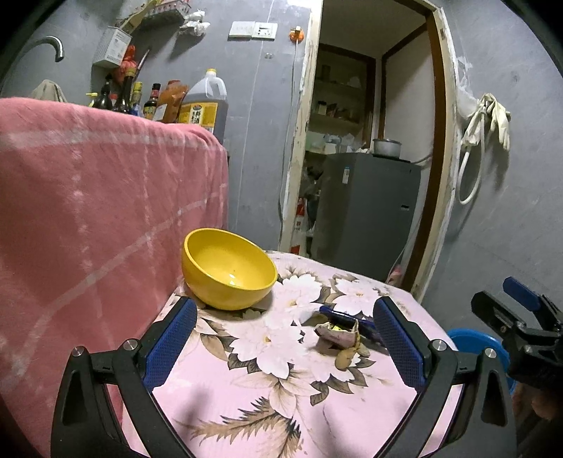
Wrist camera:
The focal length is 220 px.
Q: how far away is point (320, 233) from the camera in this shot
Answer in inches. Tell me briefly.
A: The camera sees point (320, 233) at a depth of 60.9 inches.
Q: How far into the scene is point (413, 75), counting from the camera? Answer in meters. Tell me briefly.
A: Point (413, 75) has a depth from the camera of 1.063 meters.
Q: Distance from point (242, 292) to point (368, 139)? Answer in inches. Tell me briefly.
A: Straight-line distance, point (368, 139) to point (242, 292): 80.1 inches.
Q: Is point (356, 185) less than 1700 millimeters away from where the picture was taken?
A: yes
